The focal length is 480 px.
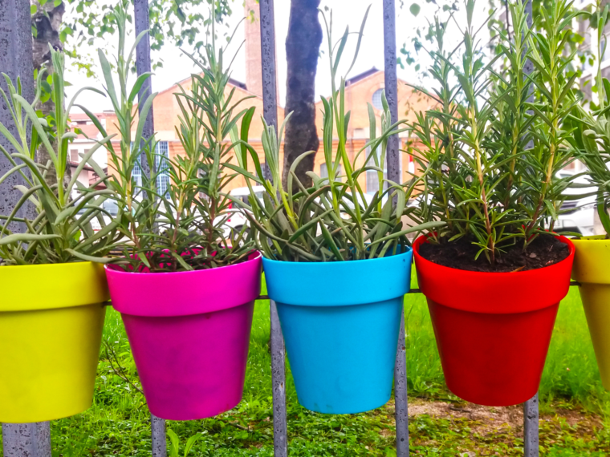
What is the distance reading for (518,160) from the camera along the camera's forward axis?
0.55 meters

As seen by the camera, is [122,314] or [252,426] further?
[252,426]

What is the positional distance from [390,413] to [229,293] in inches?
52.2

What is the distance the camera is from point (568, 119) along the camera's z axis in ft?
1.85

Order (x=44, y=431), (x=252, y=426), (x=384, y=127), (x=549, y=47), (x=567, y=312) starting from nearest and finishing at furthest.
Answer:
(x=549, y=47) < (x=384, y=127) < (x=44, y=431) < (x=252, y=426) < (x=567, y=312)

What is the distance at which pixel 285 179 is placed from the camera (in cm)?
127

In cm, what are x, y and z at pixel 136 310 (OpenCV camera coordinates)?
(-17, 9, 52)

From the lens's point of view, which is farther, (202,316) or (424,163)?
(424,163)

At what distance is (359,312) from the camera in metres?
0.50

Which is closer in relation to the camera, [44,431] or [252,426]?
[44,431]

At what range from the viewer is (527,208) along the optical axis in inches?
21.2

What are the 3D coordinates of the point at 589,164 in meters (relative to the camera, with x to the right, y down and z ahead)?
(0.34, -0.08, 0.55)

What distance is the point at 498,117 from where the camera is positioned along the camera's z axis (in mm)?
619

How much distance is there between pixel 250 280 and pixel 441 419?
3.95 feet

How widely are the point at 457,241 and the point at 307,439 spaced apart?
1.08 meters

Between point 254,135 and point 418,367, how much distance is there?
735cm

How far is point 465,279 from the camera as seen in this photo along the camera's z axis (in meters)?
0.48

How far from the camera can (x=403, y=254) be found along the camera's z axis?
0.52 meters

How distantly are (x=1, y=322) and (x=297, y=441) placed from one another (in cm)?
106

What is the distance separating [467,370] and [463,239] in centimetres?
15

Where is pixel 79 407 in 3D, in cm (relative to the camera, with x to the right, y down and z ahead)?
(-26, 21, 57)

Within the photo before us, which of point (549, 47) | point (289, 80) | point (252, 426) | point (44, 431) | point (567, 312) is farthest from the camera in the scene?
point (567, 312)

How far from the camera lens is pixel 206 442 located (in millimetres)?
1442
